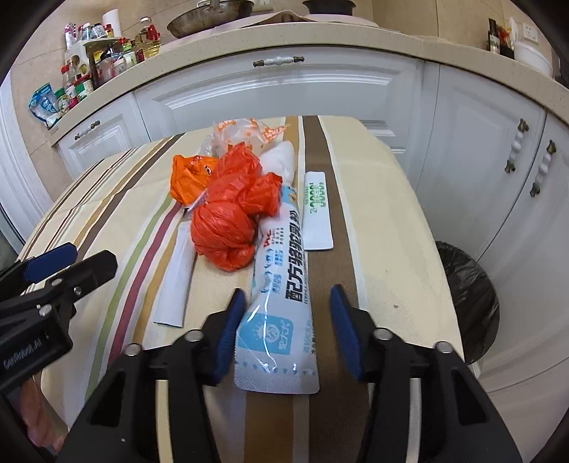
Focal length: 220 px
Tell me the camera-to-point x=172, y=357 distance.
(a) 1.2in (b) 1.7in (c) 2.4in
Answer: c
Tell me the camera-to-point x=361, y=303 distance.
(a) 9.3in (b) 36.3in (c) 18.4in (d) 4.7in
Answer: d
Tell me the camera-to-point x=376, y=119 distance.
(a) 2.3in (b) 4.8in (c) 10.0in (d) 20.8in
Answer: d
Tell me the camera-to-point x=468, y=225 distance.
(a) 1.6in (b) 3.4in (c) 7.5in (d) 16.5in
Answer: d
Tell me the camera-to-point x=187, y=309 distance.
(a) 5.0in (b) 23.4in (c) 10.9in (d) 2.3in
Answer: a
